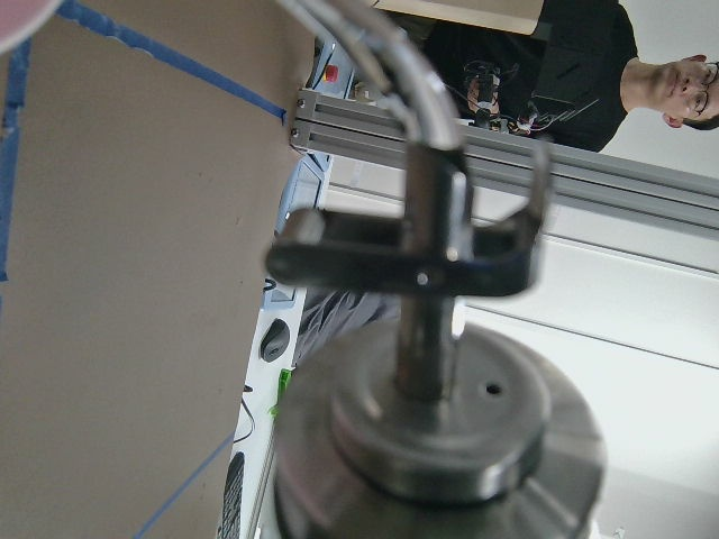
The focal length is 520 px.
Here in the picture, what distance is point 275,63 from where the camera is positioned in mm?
510

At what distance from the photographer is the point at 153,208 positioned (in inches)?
14.16

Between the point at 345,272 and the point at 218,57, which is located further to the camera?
the point at 218,57

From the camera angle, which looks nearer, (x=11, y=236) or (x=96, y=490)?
(x=11, y=236)

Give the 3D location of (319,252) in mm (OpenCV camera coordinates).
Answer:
(-10, -4, 128)

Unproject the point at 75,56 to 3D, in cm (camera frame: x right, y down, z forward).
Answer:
(-14.1, -10.5, 25.7)

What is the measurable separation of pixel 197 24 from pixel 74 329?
0.715 ft

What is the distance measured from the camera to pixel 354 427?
0.137m

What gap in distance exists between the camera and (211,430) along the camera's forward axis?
0.589 metres

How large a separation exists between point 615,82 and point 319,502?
159.0 cm

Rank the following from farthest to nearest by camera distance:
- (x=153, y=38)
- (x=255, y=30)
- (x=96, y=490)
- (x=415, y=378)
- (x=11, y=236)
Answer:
1. (x=255, y=30)
2. (x=96, y=490)
3. (x=153, y=38)
4. (x=11, y=236)
5. (x=415, y=378)

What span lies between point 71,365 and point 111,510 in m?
0.161

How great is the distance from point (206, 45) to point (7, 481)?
0.304 metres

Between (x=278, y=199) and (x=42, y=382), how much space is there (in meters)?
0.365

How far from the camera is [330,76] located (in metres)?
0.926

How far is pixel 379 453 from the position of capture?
130 millimetres

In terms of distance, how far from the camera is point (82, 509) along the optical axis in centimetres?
36.3

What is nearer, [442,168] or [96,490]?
[442,168]

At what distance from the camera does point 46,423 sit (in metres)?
0.303

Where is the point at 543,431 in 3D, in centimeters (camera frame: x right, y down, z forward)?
(4.9, 4.4, 13.9)

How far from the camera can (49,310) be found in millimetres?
283

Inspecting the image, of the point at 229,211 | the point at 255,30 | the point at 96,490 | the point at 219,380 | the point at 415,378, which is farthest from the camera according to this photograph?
the point at 219,380

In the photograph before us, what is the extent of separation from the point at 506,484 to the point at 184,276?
356mm
